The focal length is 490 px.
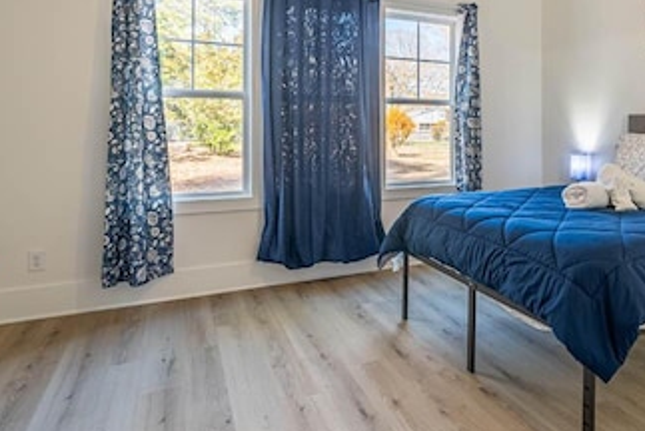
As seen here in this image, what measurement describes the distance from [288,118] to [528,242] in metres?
2.28

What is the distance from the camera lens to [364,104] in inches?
152

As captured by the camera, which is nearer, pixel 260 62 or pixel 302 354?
pixel 302 354

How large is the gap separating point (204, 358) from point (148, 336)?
0.51 metres

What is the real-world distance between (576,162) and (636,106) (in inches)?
28.1

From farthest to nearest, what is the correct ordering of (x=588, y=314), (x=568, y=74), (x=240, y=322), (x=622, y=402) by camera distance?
(x=568, y=74) → (x=240, y=322) → (x=622, y=402) → (x=588, y=314)

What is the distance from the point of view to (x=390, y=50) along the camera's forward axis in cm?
407

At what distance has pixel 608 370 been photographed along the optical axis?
1.54m

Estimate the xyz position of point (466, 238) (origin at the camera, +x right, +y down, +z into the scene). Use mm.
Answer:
(698, 104, 2303)

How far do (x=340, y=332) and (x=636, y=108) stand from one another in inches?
112

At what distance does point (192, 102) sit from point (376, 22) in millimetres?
1522

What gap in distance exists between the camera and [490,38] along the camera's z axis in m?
4.24

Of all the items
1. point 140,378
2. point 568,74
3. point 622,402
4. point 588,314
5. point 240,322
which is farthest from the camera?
point 568,74

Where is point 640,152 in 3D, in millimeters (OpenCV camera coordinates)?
(2300, -438, 3139)

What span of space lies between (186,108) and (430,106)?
6.54 ft

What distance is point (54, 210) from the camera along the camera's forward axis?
3.57 meters

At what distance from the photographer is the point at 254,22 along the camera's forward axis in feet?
12.0

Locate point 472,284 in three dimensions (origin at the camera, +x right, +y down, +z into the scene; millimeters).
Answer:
(709, 312, 2265)

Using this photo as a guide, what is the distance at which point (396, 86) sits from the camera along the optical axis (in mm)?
4132

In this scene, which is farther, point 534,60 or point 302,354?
point 534,60

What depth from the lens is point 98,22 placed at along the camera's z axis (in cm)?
342

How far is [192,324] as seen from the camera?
10.9 ft
